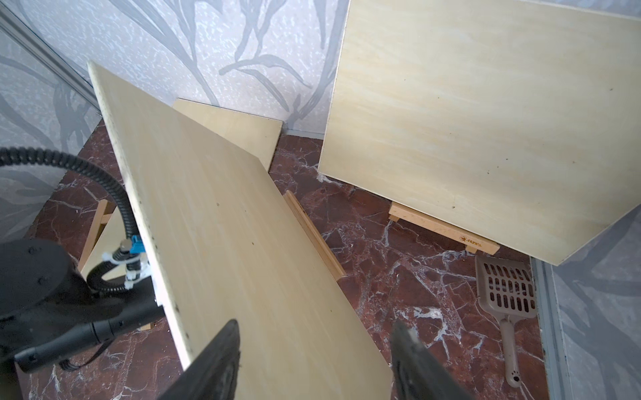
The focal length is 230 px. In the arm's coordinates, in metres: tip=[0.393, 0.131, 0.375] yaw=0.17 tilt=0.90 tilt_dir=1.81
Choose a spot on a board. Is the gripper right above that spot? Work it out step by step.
Board: at (484, 124)
Spot straight below the gripper: (329, 317)
Offset right in the image ≈ 0.231 m
Offset up in the image ≈ 0.240 m
Image right, in the arm's axes = (cos(yaw), sin(yaw)) = (cos(0.17), sin(0.17)) = (0.986, 0.169)
Image up, in the arm's axes = (-sin(yaw), cos(yaw)) = (-0.169, 0.986)
Move = offset right × image right + offset up × image up = 0.231 × (0.986, 0.169) + 0.240 × (-0.169, 0.986) = (0.187, 0.276) m
Target = tip + move = (0.393, 0.131) + (0.187, 0.276) = (0.580, 0.407) m
Length of the move = √(0.187² + 0.276²) = 0.333 m
Lined up (within 0.02 m)? 0.333 ≥ 0.02, so no
